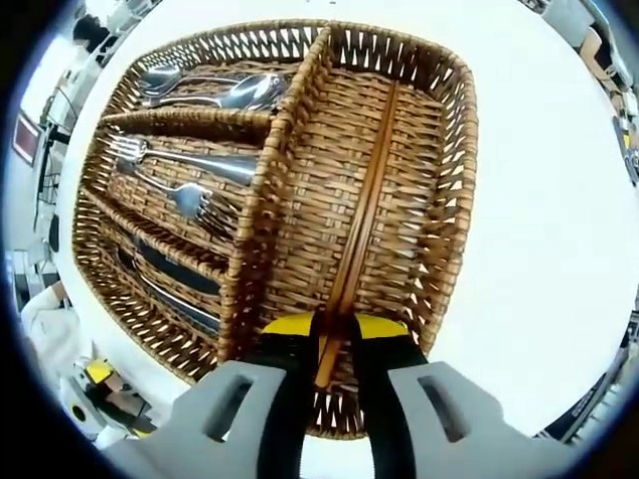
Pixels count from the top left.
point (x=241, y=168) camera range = 127 millimetres.
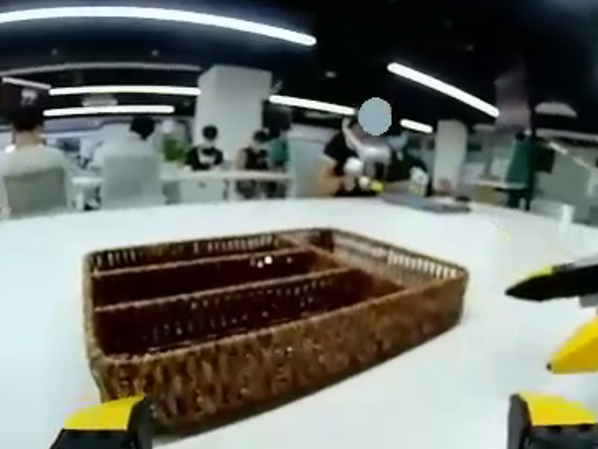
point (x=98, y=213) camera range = 859 millimetres.
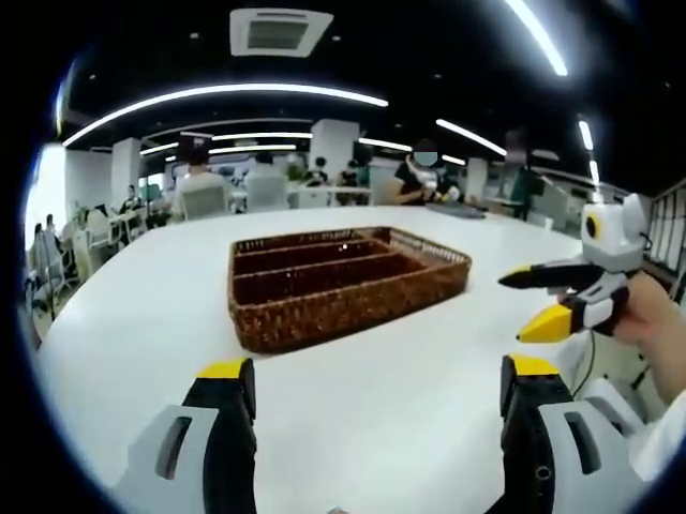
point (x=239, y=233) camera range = 605 millimetres.
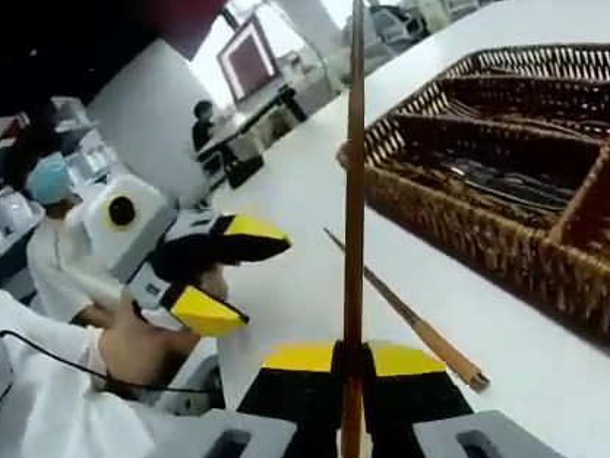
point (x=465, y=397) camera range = 124 millimetres.
